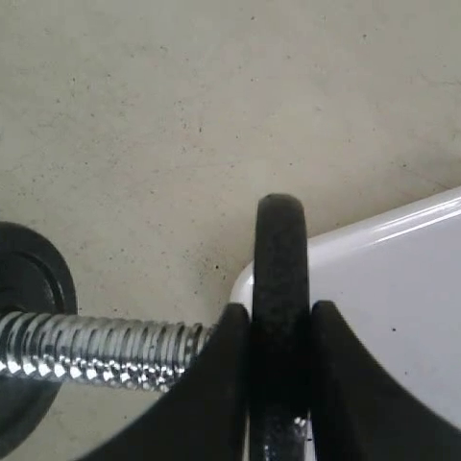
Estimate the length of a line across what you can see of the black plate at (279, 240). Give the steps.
Physical span ≈ 1.2 cm
Opposite edges: (250, 327), (307, 328)
Span in pixels = √((307 − 250)² + (328 − 327)²) = 57 px
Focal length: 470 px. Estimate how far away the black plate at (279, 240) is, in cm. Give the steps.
Depth = focal length × physical span ÷ span in pixels = 470 × 1.2 ÷ 57 = 9.9 cm
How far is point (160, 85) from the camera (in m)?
0.29
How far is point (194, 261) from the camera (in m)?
0.28
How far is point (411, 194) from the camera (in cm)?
30.5
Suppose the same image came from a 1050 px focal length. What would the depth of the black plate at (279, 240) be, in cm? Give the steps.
Depth = focal length × physical span ÷ span in pixels = 1050 × 1.2 ÷ 57 = 22.1 cm
